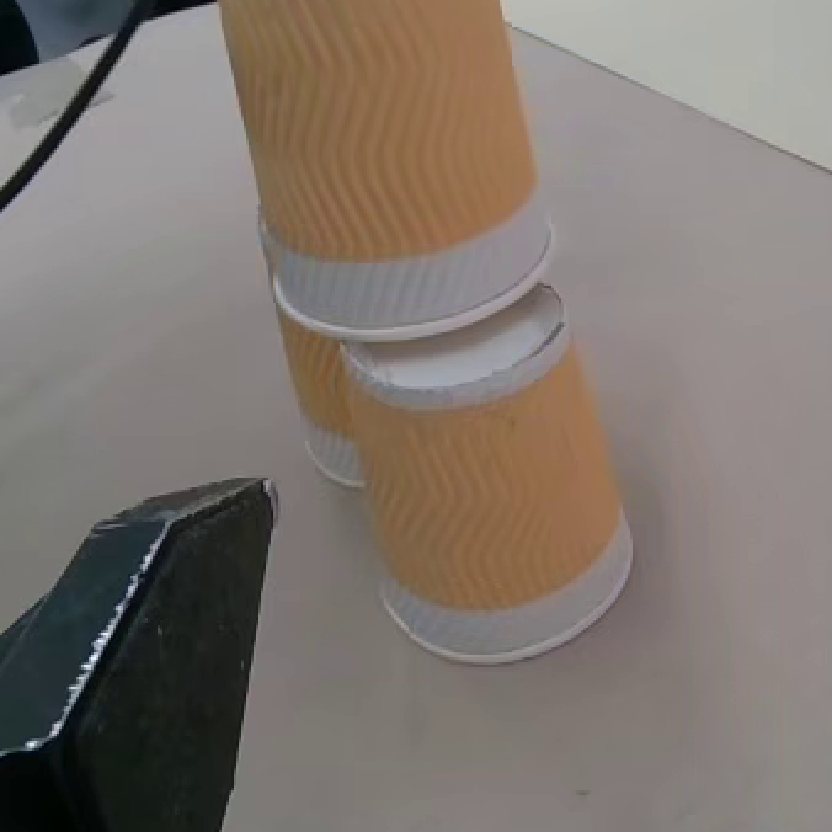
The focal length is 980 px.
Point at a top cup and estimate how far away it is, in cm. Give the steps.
Pixel: (377, 104)
Edges: (245, 127), (512, 70)
Span in the image = sqrt((512 - 245)^2 + (127 - 70)^2) = 273 px
True span ≈ 5.5 cm
Distance = focal length * true span / span in the image = 980 * 5.5 / 273 = 19.7 cm
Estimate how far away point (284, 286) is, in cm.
21.7
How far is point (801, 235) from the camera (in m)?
0.378
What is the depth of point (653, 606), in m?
0.257
